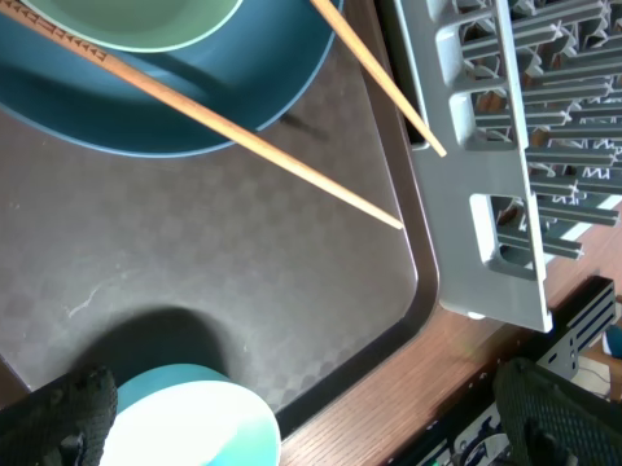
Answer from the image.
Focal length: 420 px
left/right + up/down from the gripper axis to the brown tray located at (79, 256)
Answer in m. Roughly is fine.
left 0.12 meters; down 0.04 meters
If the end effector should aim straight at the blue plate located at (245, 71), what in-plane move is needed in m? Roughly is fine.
left 0.03 meters; up 0.05 meters
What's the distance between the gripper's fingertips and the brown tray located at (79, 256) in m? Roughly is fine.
0.18 meters
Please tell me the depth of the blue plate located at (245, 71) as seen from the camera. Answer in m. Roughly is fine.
0.24 meters
